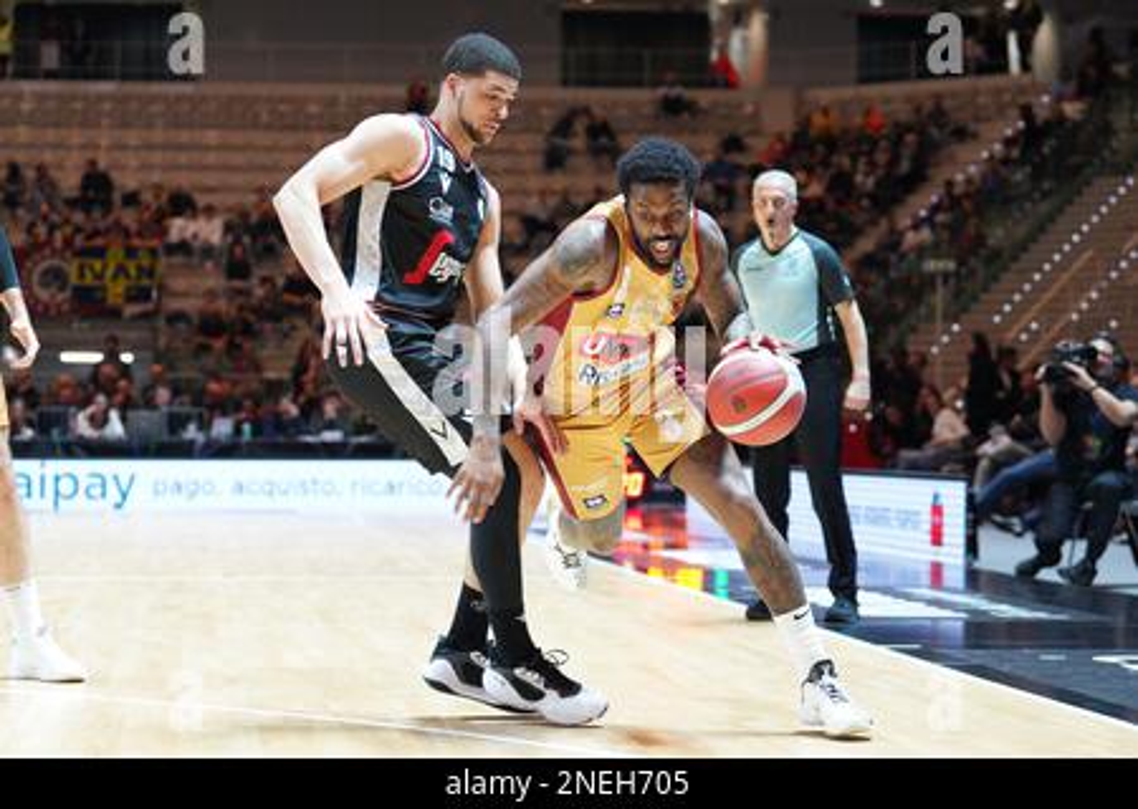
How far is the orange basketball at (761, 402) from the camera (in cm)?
521.9
